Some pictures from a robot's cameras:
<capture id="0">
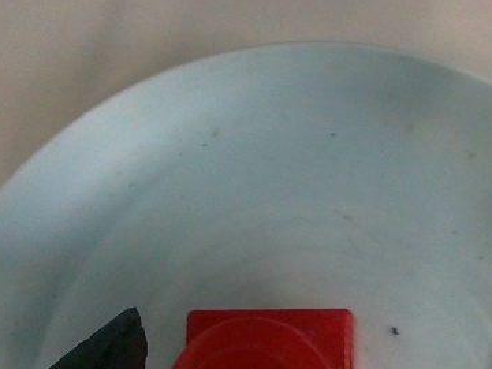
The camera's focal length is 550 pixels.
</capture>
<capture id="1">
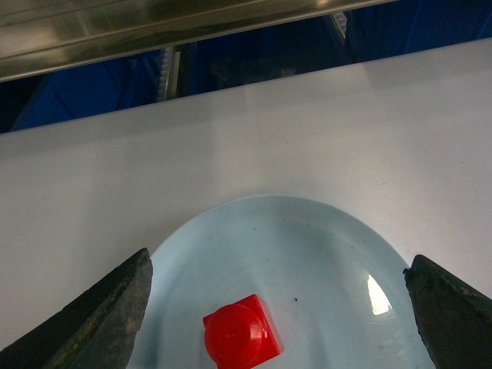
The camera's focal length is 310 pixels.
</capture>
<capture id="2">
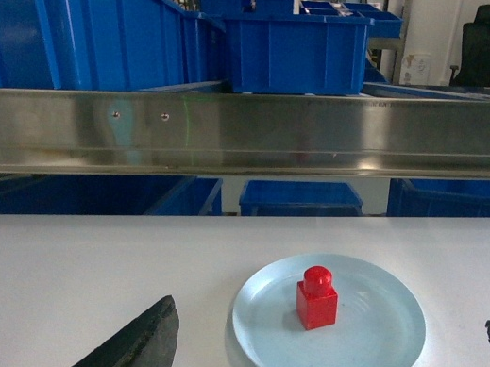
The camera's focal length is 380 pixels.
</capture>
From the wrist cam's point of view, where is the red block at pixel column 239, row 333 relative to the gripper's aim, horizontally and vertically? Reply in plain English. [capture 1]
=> 1.5 centimeters to the left and 7.6 centimeters down, roughly.
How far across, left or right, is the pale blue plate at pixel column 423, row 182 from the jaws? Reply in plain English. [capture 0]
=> Looks like 1.6 centimeters to the right.
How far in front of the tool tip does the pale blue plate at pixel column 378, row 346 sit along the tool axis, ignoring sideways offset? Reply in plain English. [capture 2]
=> About 16.8 centimeters.
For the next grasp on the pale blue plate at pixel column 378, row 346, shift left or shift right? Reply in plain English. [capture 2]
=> For the pale blue plate at pixel column 378, row 346, it's right.
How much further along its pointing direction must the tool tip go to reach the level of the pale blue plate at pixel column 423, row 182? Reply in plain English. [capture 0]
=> Roughly 4.9 centimeters.
